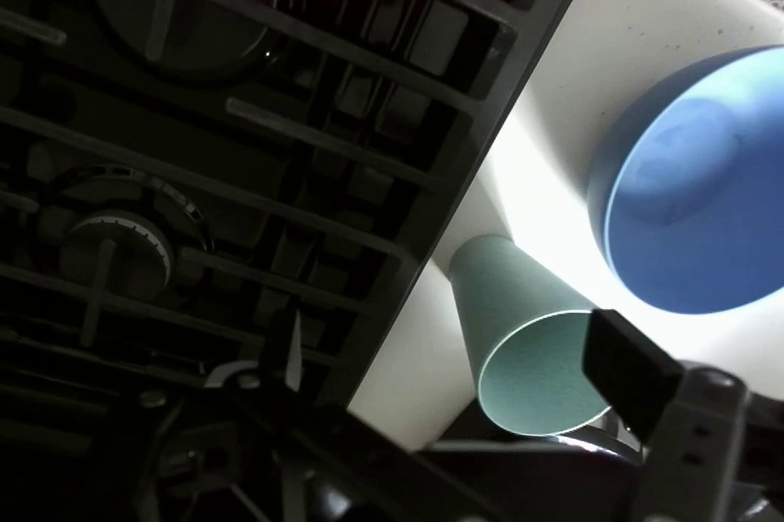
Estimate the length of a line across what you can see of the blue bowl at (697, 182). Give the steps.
Real size ≈ 16.0 cm
Edges: (696, 63), (696, 312)
Apparent size = 312 - 63 = 249 px
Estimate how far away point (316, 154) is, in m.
0.361
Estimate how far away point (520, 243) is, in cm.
39.7
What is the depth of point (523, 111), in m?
0.350
